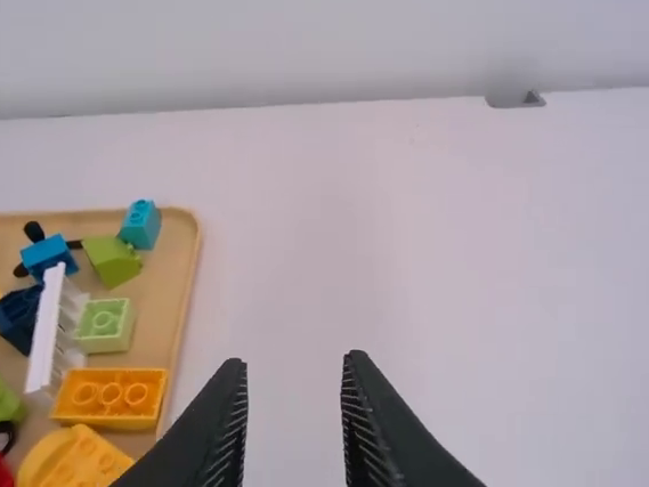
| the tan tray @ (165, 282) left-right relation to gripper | Left |
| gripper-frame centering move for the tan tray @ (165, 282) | Left by 10.3 cm and down by 13.1 cm |
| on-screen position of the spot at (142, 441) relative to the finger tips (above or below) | Below |
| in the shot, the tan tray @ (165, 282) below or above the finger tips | Above |
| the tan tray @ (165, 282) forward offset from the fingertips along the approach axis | 22.7 cm |
